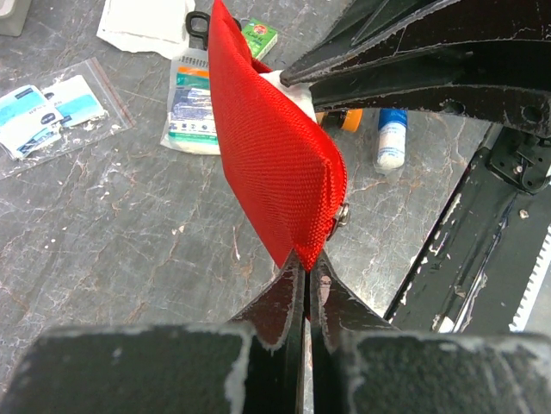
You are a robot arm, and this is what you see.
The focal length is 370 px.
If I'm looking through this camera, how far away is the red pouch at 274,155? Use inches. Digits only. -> 4.6
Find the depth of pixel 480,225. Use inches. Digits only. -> 15.6
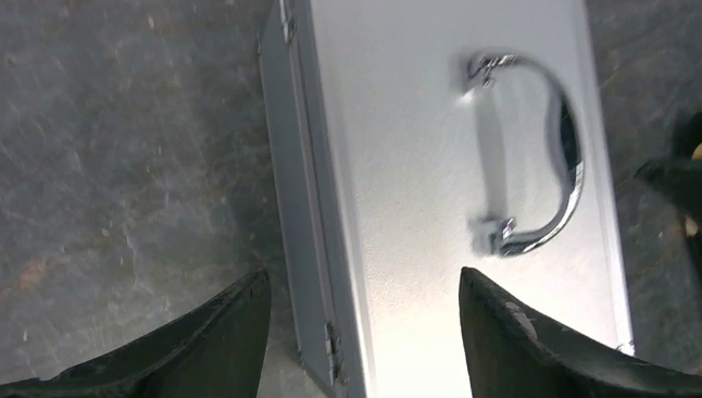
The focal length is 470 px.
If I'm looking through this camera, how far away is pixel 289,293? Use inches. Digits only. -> 13.9
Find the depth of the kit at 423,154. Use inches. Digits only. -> 8.7
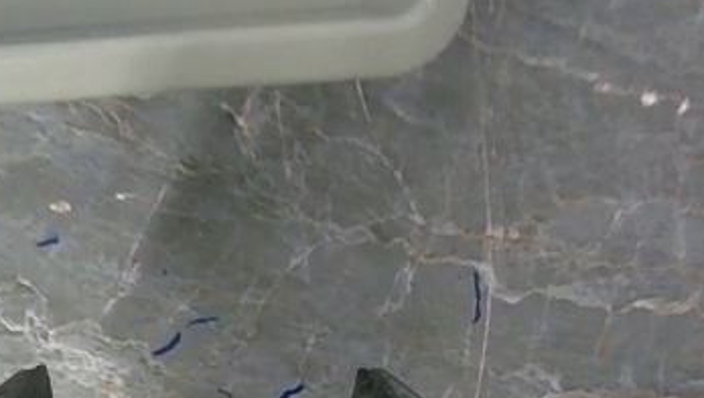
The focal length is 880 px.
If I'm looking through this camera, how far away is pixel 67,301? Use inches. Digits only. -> 6.5
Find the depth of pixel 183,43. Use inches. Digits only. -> 5.0
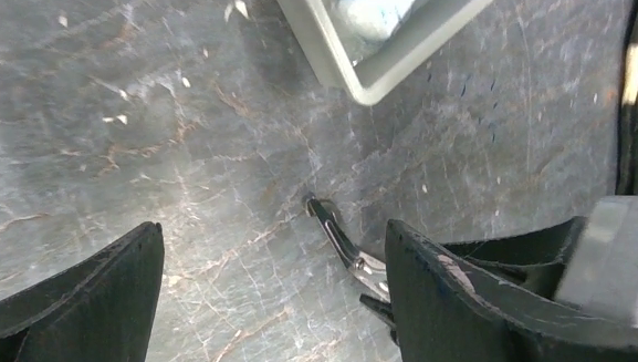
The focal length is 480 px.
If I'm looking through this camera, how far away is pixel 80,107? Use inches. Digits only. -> 7.1
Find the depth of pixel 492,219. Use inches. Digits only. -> 13.8
